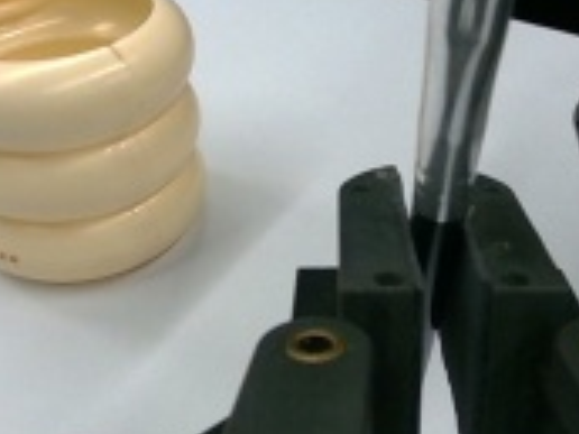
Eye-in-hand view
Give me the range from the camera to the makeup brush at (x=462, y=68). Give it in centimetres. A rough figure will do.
Roughly 8 cm.

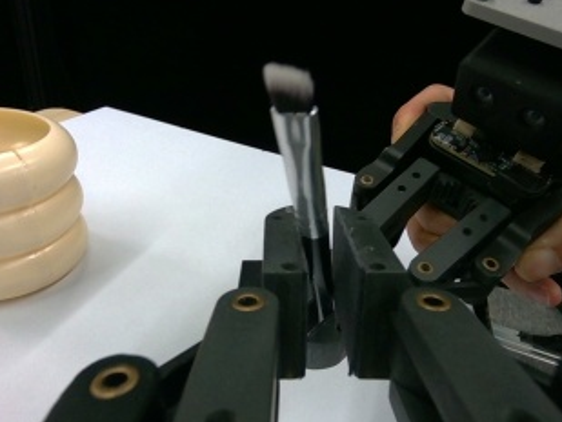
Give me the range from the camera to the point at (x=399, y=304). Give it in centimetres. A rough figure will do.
Roughly 7 cm.

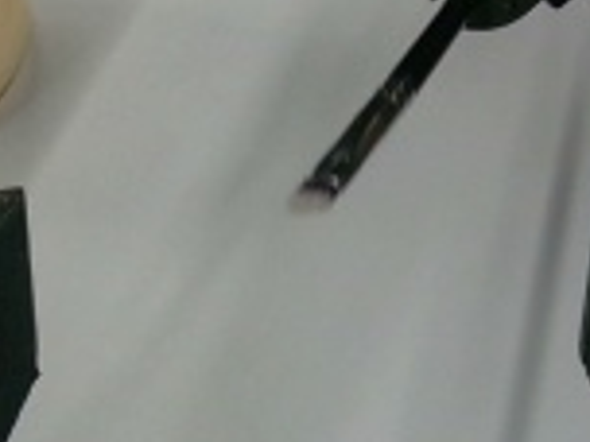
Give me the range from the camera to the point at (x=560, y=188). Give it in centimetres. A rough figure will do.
Roughly 26 cm.

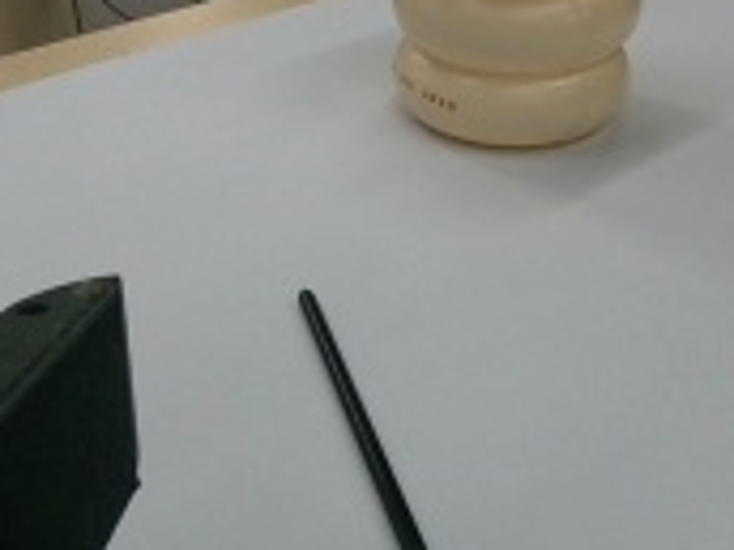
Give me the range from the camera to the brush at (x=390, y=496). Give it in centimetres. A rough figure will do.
Roughly 23 cm.

